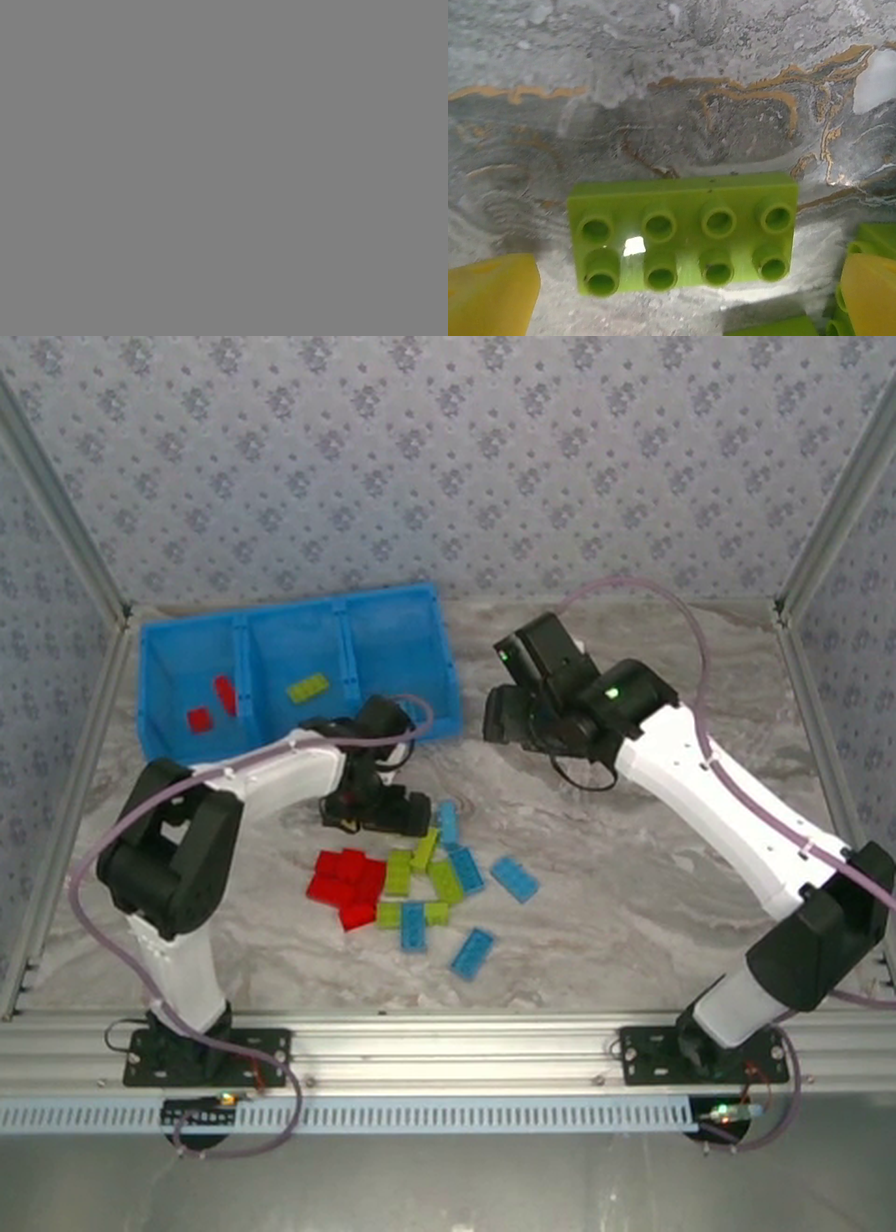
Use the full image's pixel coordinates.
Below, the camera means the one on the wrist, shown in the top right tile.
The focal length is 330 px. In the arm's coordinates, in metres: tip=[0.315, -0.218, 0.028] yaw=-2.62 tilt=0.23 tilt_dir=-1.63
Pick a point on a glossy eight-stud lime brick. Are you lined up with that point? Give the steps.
Glossy eight-stud lime brick: at (685, 233)
Where the gripper would land: (688, 268)
Error right in the picture ≈ -0.002 m
Error up in the picture ≈ 0.011 m
Picture right, in the arm's axes = (cos(yaw), sin(yaw)) = (cos(-2.62), sin(-2.62)) = (-0.867, -0.498)
Picture up, in the arm's axes = (-sin(yaw), cos(yaw)) = (0.498, -0.867)
Move = error right * picture right + error up * picture up = -0.002 * (-0.867, -0.498) + 0.011 * (0.498, -0.867) = (0.007, -0.009) m
Target = tip + move = (0.315, -0.218) + (0.007, -0.009) = (0.322, -0.227) m
Distance to move = sqrt(0.007^2 + (-0.009)^2) = 0.011 m
Lined up (within 0.02 m)? 0.011 < 0.02, so yes
